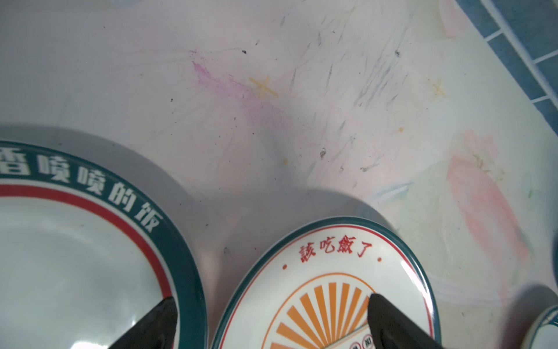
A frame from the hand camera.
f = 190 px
[request] I need to line up with the teal-and-red-rimmed plate near (x=299, y=302). How far sideways? Tell me briefly.
[reply] Probably 2.1 centimeters right.
[request] From the tips of the fingers, how far forward along the approach axis is the teal-and-red-rimmed plate near (x=299, y=302)? Tell me briefly.
[reply] 2.8 centimeters forward.
